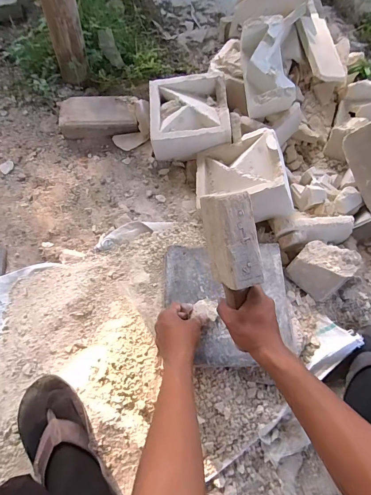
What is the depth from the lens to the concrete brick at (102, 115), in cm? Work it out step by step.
Edge pixels: (58, 119), (135, 113)
True size across the view ≈ 21.6 cm
Size in pixels = sqrt((135 - 58)^2 + (119 - 113)^2) = 77 px
Focal length ≈ 330 px
Distance from the camera = focal length * true size / size in pixels = 330 * 21.6 / 77 = 92.6 cm
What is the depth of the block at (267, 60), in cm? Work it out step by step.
Edge pixels: (265, 16), (270, 115)
True size across the view ≈ 24.7 cm
Size in pixels = sqrt((270 - 265)^2 + (115 - 16)^2) = 99 px
Distance from the camera = focal length * true size / size in pixels = 330 * 24.7 / 99 = 82.3 cm
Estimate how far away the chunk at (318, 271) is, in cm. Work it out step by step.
Edge pixels: (357, 251), (315, 301)
True size across the view ≈ 14.0 cm
Size in pixels = sqrt((357 - 315)^2 + (301 - 251)^2) = 65 px
Distance from the camera = focal length * true size / size in pixels = 330 * 14.0 / 65 = 71.1 cm
